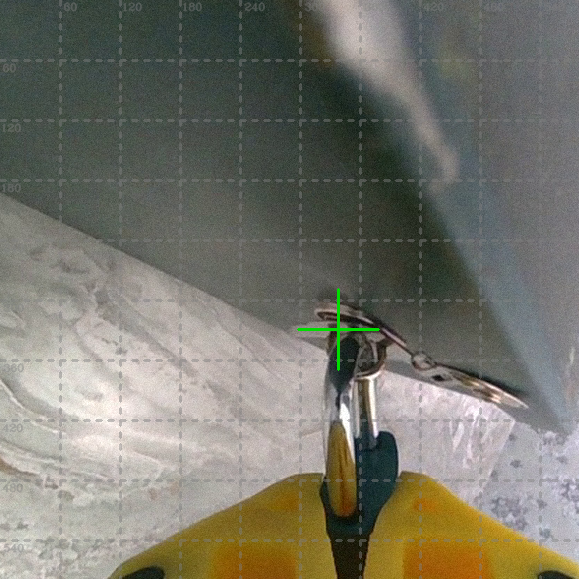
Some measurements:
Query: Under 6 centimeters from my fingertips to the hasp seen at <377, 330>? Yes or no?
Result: yes
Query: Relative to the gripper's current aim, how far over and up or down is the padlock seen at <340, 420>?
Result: 0.1 centimeters left, 2.0 centimeters up
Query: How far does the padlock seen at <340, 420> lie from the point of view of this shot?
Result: 8.3 centimeters
